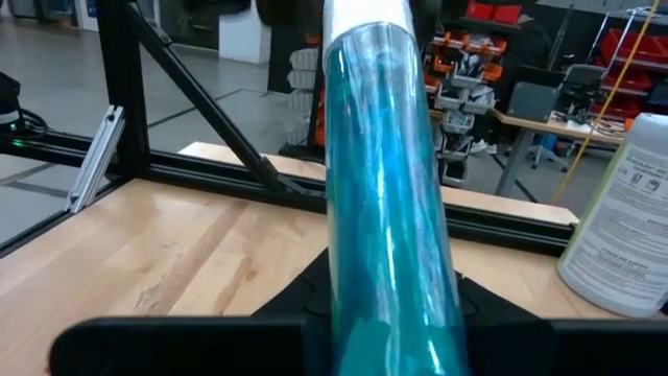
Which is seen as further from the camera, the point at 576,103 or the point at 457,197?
the point at 576,103

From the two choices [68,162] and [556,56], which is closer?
[68,162]

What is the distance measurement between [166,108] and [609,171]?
3525mm

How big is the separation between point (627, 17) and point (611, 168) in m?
4.89

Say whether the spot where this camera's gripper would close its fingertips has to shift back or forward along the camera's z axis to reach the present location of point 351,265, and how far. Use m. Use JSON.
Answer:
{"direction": "back", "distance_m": 0.046}

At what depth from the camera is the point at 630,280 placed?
36.7 cm

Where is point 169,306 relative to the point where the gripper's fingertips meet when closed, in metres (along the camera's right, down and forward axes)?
(-0.163, 0.088, 0.198)

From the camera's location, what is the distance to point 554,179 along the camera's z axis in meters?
3.19

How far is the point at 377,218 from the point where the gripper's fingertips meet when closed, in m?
0.05

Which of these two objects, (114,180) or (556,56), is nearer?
(114,180)

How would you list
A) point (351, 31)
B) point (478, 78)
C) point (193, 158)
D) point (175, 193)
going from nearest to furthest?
1. point (351, 31)
2. point (175, 193)
3. point (193, 158)
4. point (478, 78)

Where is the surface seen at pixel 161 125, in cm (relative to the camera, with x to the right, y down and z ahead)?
(-147.6, -54.1, 283.5)

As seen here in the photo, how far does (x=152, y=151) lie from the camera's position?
53.3cm

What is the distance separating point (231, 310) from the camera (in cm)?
31.4

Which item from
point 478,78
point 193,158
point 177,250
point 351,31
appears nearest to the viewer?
point 351,31

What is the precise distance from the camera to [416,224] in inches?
2.52

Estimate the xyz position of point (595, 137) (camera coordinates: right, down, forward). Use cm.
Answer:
(143.4, -29.1, 184.6)

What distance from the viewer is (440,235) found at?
6.6 cm

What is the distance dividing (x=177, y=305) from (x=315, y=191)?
24.4cm

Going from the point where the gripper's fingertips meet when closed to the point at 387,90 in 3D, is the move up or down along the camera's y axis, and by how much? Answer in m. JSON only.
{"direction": "up", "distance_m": 0.041}

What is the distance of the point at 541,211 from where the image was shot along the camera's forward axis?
596mm

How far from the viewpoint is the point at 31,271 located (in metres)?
0.32

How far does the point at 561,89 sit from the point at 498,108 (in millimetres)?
1148

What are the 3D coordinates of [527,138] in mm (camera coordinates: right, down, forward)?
(1213, -326, 2123)

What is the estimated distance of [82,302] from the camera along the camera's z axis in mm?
297

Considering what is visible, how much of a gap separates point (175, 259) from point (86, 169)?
194 mm

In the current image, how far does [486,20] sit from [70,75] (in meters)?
3.95
